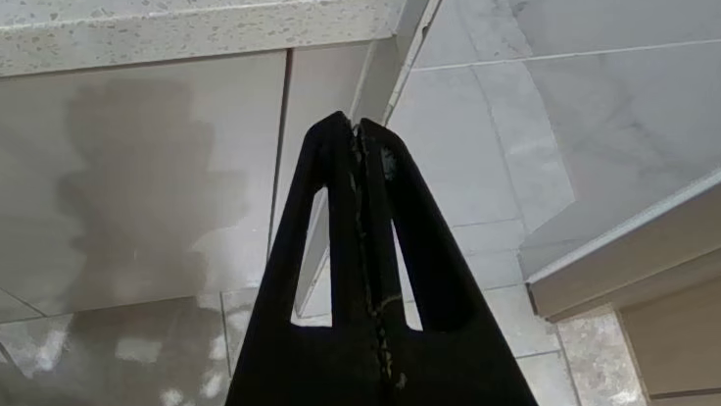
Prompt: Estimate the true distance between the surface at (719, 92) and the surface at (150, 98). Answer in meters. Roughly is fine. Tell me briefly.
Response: About 0.42 meters apart.

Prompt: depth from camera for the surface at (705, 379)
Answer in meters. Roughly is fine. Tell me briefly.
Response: Estimated at 1.01 meters.

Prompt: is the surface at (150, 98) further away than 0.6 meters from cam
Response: No.

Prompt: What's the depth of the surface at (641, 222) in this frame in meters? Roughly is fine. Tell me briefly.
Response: 0.80 meters, roughly.

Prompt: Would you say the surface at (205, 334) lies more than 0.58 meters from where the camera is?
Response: Yes.

